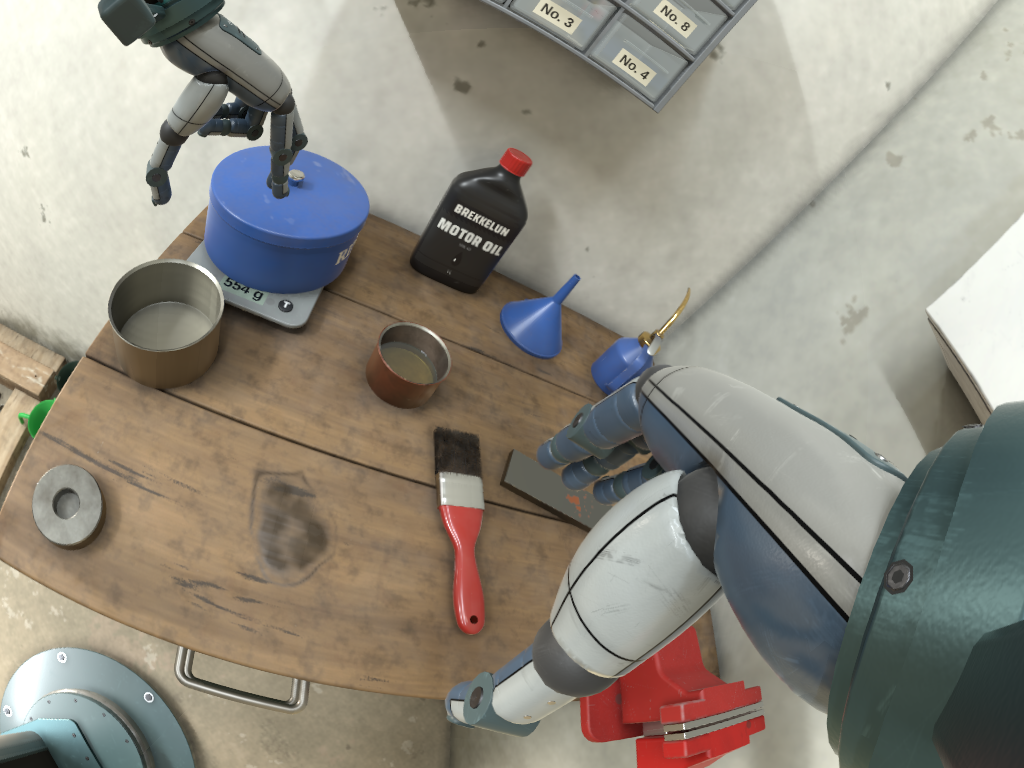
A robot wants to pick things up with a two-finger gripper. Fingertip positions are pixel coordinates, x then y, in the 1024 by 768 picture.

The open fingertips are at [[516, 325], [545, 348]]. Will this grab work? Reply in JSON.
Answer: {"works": false, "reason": "slips"}

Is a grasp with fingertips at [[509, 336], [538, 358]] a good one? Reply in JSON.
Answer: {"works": false, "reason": "misses"}

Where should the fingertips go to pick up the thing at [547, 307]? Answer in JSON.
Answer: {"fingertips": [[549, 281], [578, 304]]}

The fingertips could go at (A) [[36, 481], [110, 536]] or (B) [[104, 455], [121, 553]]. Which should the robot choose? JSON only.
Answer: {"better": "A", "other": "slips"}

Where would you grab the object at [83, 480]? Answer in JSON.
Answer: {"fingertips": [[37, 545], [104, 475]]}

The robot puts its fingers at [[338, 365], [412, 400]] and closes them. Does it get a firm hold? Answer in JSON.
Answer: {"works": false, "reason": "finger_hits_object"}

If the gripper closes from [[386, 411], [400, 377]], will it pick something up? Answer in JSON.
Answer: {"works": true}

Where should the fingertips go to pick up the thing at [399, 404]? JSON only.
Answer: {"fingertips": [[361, 365], [431, 406]]}

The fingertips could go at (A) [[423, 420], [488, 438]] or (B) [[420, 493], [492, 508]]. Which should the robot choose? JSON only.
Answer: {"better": "B", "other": "slips"}

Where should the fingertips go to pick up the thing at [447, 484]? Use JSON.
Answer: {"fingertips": [[429, 522], [486, 530]]}

